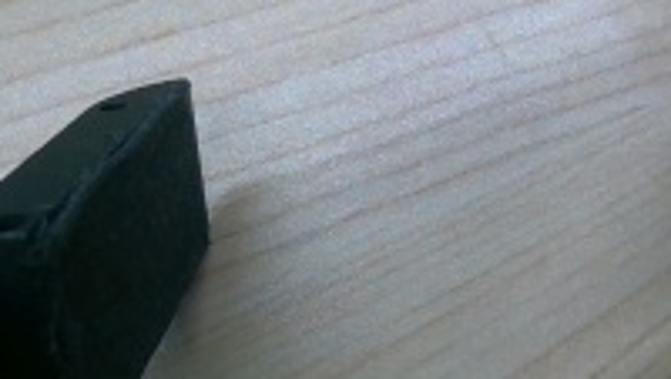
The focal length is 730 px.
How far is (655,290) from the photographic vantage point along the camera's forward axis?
94 millimetres

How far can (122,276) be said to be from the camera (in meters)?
0.07

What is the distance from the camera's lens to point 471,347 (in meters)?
0.10

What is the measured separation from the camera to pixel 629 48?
107mm

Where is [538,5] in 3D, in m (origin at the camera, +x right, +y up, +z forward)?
(0.033, 0.030, 0.112)

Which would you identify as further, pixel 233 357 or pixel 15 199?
pixel 233 357

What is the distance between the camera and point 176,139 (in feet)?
0.28

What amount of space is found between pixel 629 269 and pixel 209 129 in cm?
6.4

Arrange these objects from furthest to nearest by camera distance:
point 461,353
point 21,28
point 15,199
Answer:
point 21,28
point 461,353
point 15,199

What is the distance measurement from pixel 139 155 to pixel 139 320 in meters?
0.02

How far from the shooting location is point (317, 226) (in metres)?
0.10

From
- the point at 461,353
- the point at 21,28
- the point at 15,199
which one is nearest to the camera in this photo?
the point at 15,199

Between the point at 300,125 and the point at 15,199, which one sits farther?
the point at 300,125

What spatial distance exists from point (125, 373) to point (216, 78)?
2.08 inches

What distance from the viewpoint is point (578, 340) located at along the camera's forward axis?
0.307 ft

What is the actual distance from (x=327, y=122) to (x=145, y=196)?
37mm

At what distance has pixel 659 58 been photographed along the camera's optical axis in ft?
0.35

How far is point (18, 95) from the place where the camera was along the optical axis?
117mm

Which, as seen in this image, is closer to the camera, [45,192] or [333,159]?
[45,192]

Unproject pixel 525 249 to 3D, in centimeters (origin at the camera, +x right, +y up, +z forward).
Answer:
(2.6, -0.8, 9.9)

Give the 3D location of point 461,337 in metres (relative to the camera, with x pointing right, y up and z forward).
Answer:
(0.017, -0.019, 0.096)
